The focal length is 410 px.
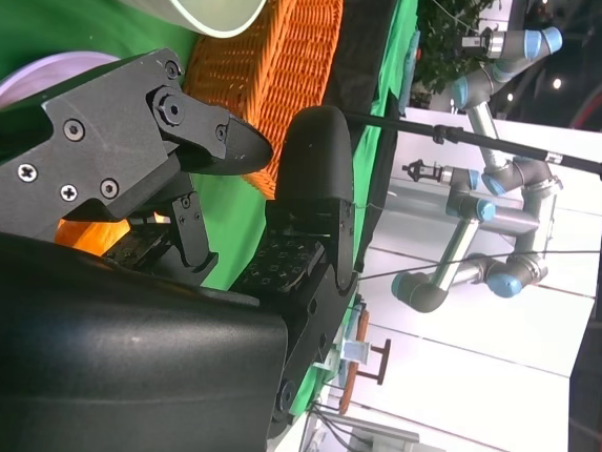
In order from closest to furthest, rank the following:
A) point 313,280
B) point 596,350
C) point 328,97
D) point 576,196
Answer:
point 313,280 → point 328,97 → point 576,196 → point 596,350

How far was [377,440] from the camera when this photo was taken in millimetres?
1363

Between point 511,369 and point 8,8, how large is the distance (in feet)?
7.117

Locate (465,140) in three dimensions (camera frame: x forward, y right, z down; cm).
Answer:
(91.2, 36.7, -19.1)

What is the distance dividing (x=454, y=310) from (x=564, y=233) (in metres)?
0.614

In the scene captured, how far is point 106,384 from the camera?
0.207 ft

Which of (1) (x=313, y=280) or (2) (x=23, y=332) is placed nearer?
(2) (x=23, y=332)

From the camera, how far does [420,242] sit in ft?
6.598

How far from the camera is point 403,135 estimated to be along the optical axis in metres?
2.092

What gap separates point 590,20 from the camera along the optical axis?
4757mm

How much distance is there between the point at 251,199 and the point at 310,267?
438 millimetres

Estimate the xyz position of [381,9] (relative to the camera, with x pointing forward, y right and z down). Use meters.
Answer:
(0.996, 0.199, -0.531)

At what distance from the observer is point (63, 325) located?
61mm

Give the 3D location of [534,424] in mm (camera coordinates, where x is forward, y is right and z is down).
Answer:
(1800, 1024, 870)

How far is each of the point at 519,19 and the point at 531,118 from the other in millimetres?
1212

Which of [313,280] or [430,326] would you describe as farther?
[430,326]

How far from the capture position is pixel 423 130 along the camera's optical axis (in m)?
0.929

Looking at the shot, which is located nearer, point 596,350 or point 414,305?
point 414,305

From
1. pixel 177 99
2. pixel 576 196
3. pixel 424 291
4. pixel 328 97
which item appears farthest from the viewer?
pixel 576 196

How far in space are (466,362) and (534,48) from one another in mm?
1389

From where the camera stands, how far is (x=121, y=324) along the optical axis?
0.067m

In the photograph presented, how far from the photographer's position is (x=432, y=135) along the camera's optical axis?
3.037 ft

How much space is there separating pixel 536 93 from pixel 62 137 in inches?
239.31
